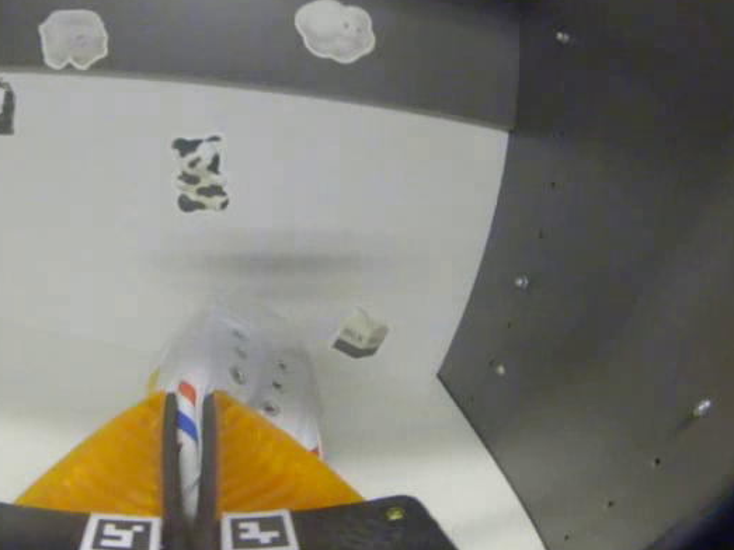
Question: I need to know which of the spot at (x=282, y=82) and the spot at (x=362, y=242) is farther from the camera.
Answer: spot at (x=362, y=242)

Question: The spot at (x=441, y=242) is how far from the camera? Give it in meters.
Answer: 0.318

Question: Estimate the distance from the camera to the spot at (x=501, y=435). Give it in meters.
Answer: 0.264

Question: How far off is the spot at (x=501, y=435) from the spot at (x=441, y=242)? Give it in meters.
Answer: 0.154

